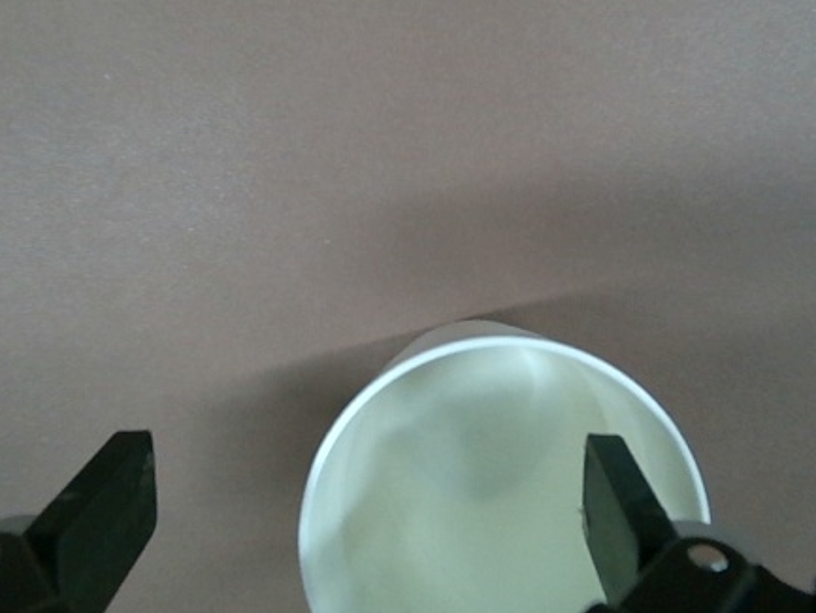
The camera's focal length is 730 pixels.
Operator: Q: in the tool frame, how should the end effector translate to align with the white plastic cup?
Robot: Move the gripper 0.017 metres right and 0.030 metres down.
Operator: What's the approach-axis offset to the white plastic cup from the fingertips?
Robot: Estimated 0.039 metres.
